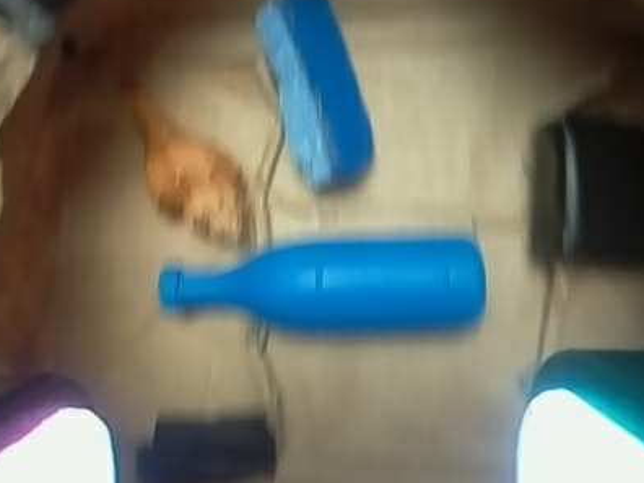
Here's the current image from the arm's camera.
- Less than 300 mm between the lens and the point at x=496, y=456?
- Yes
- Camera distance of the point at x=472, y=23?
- I'd estimate 206 mm.
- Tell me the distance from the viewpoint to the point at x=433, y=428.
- Looks like 200 mm.
